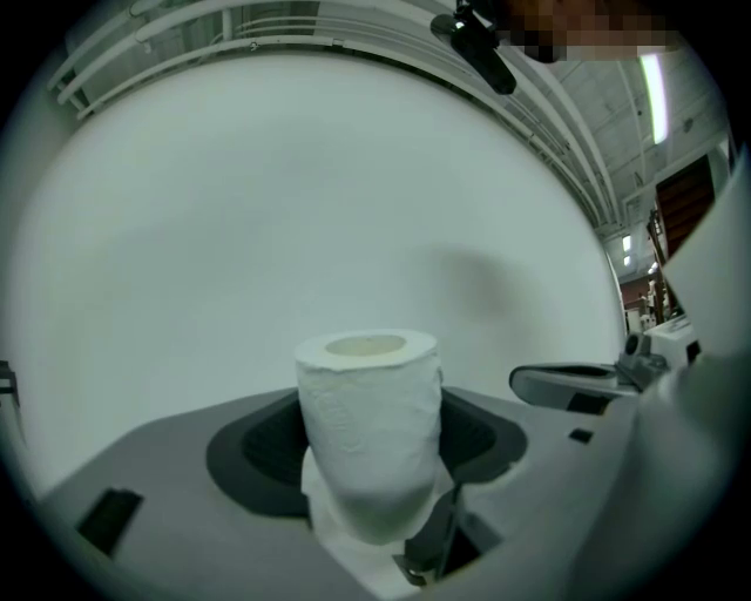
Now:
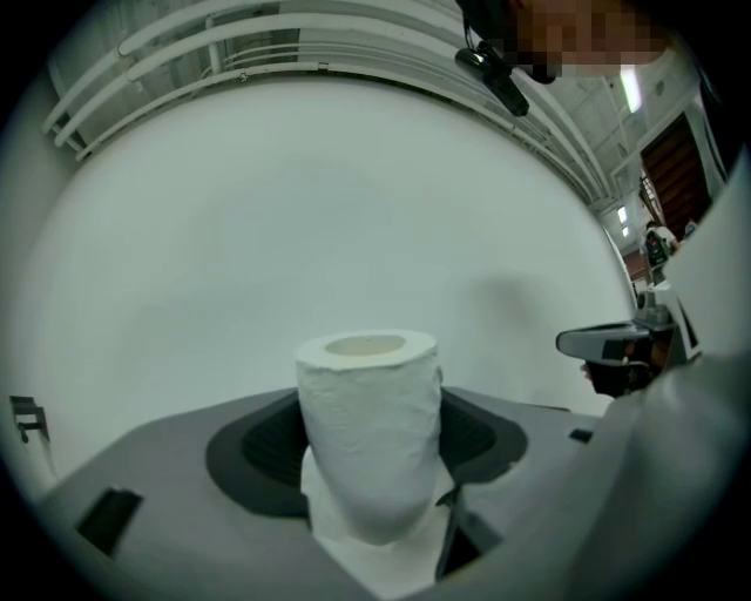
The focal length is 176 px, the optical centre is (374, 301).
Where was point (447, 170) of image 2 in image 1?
[451, 159]
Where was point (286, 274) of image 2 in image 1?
[222, 256]
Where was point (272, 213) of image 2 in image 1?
[227, 183]
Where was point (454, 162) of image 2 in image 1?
[461, 152]
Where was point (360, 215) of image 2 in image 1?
[328, 192]
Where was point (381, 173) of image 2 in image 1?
[369, 148]
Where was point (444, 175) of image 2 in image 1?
[445, 163]
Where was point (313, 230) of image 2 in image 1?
[265, 206]
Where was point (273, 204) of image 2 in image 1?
[231, 174]
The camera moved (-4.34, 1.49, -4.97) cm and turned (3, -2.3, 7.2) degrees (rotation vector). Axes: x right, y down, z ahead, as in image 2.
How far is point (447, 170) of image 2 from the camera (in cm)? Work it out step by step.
Match in image 1: (451, 159)
Lens distortion: too large to triangulate
Estimated depth: about 36.9 cm
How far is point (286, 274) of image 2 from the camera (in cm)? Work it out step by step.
Match in image 1: (222, 256)
Lens distortion: too large to triangulate
Estimated depth: about 19.8 cm
